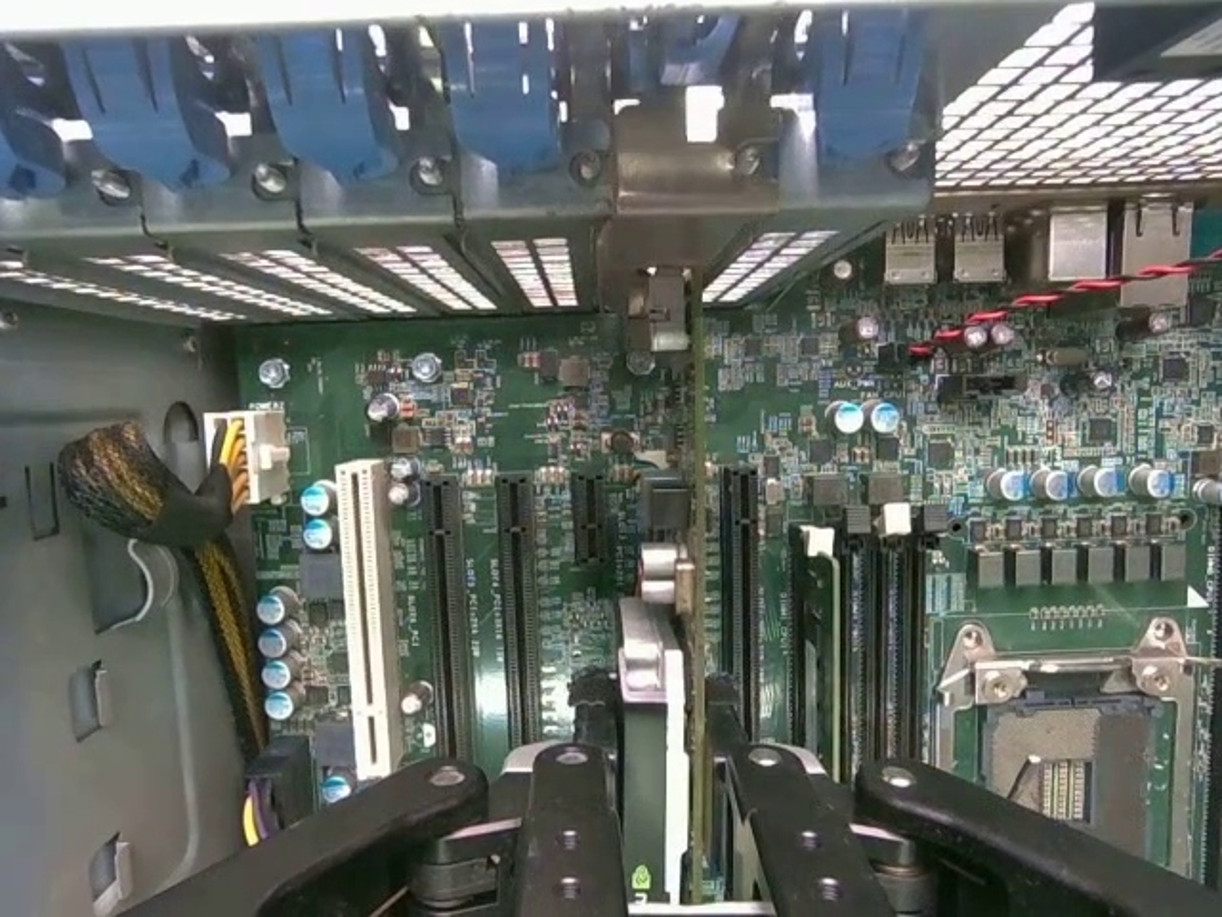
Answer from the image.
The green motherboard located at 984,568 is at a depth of 8.2 inches.
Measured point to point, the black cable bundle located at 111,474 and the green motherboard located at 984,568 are 8.3 inches apart.
